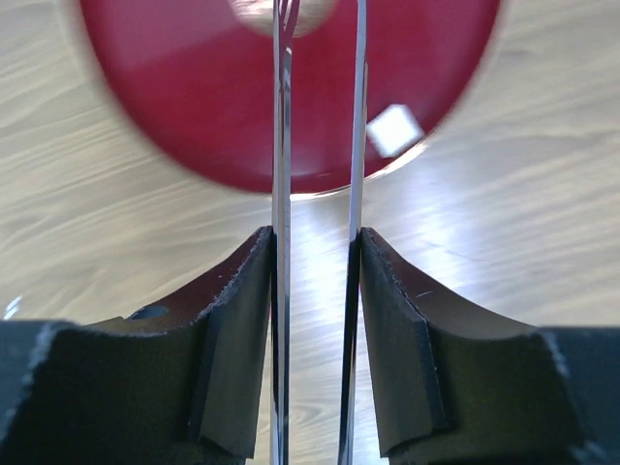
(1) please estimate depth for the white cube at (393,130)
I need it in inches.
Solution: 11.0
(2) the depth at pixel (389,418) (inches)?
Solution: 3.4
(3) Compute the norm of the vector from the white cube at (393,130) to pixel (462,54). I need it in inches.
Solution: 2.8
